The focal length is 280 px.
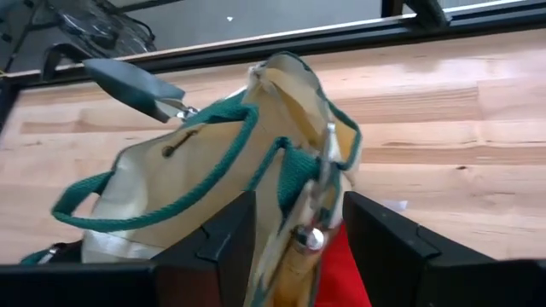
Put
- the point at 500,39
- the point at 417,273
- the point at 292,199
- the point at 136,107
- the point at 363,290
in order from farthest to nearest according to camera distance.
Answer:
the point at 500,39 → the point at 363,290 → the point at 136,107 → the point at 292,199 → the point at 417,273

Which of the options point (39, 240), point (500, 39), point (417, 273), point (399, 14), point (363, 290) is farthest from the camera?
point (39, 240)

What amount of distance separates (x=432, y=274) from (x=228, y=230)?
4.7 cm

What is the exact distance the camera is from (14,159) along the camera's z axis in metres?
0.462

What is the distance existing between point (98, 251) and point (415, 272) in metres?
0.174

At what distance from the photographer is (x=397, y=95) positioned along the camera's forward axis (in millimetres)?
293

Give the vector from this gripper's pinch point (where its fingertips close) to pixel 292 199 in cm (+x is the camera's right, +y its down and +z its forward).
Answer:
(-0.4, 0.3, 2.0)

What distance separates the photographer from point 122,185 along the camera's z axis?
180mm

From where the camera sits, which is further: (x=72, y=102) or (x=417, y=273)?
(x=72, y=102)

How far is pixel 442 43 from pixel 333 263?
0.254 m

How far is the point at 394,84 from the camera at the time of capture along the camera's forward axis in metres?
0.297

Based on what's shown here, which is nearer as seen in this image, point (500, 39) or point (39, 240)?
point (500, 39)

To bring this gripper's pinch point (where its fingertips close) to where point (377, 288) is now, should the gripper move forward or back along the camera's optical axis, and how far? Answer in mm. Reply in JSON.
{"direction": "back", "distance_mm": 31}

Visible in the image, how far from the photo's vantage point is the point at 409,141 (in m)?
0.273

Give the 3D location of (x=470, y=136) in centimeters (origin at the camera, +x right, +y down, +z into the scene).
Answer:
(17.9, -1.6, 25.6)

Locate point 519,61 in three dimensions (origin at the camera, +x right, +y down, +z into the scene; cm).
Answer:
(23.0, -8.9, 26.3)

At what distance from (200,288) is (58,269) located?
0.071ft

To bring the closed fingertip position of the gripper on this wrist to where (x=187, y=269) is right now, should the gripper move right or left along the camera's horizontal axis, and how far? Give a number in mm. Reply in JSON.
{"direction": "left", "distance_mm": 25}

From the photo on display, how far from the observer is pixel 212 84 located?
1.245 feet

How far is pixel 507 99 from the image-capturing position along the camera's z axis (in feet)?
0.841

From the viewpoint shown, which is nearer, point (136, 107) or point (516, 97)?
point (136, 107)

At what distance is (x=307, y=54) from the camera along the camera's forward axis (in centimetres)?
34.4

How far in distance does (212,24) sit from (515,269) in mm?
1958

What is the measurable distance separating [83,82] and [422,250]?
574mm

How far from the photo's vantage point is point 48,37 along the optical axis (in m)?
2.311

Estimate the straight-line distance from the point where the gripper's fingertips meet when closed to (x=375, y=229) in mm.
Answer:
35

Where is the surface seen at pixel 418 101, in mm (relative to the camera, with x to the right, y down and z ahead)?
(144, -54, 283)
